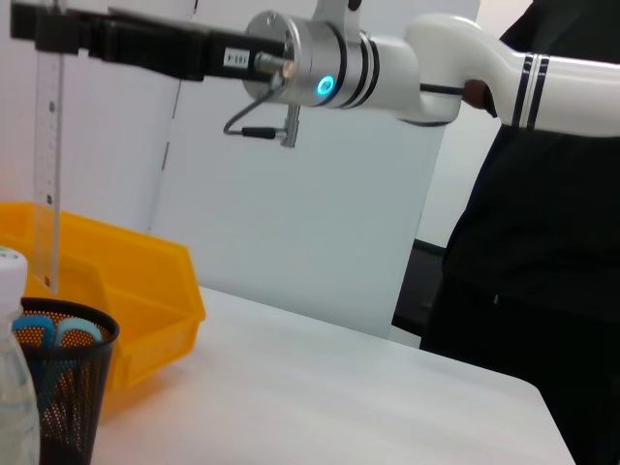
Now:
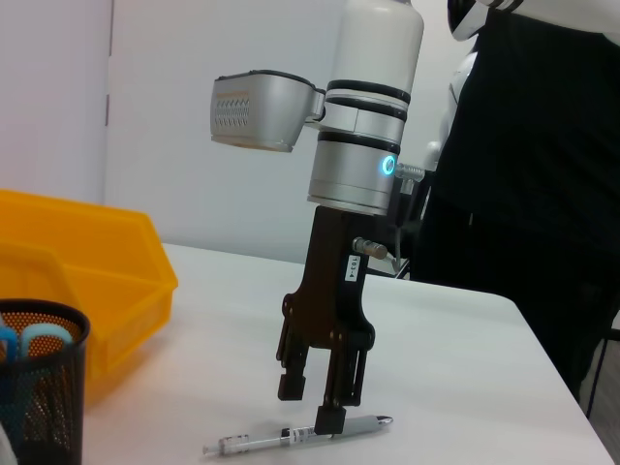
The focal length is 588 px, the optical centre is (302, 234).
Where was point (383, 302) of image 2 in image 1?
[404, 369]
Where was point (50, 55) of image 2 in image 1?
[123, 100]
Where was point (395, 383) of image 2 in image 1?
[406, 445]
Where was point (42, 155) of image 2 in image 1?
[100, 188]
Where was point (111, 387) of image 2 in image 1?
[128, 406]
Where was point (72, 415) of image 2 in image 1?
[89, 412]
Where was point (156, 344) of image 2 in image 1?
[177, 374]
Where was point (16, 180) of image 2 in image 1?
[74, 207]
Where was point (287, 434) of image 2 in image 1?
out of view
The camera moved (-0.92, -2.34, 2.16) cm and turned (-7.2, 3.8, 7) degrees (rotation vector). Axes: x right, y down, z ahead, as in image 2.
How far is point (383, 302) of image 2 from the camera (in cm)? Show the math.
Match in image 1: (404, 369)
Lens distortion: small
Without the rotation = (404, 369) rotated by (7.2, -3.8, -7) degrees = (373, 282)
Disparity in y = 282 − 302 = -20 px
Pixels from centre = 282 − 234 = 48 px
Depth = (focal length × move down − pixels from centre × move ahead) / disparity = (588 × (-2.34) − 48 × 2.16) / (-20) = (-1375.92 − 103.68) / (-20) = -1479.6 / (-20) = 74.0 cm
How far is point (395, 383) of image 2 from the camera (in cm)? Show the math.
Match in image 1: (406, 445)
Lens distortion: small
Without the rotation = (406, 445) rotated by (7.2, -3.8, -7) degrees = (383, 352)
Disparity in y = 352 − 383 = -31 px
Pixels from centre = 352 − 234 = 118 px
Depth = (focal length × move down − pixels from centre × move ahead) / disparity = (588 × (-2.34) − 118 × 2.16) / (-31) = (-1375.92 − 254.88) / (-31) = -1630.8 / (-31) = 52.6 cm
